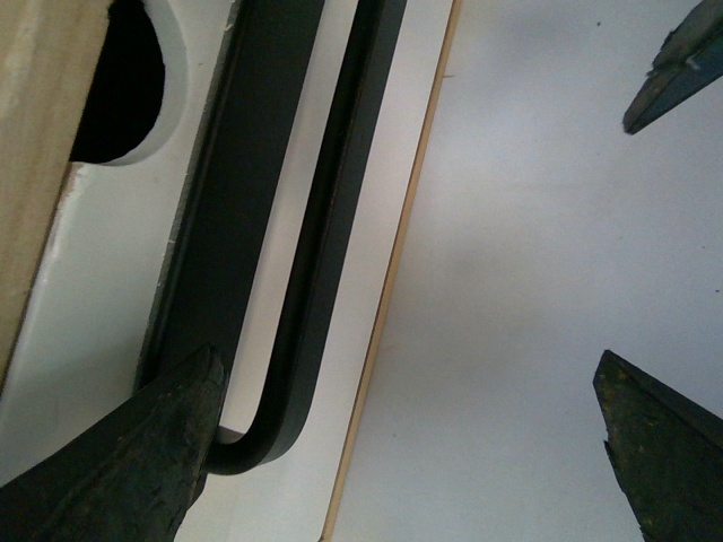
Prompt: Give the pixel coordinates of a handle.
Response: x=328, y=226

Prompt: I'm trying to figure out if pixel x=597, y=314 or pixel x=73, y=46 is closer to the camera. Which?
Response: pixel x=73, y=46

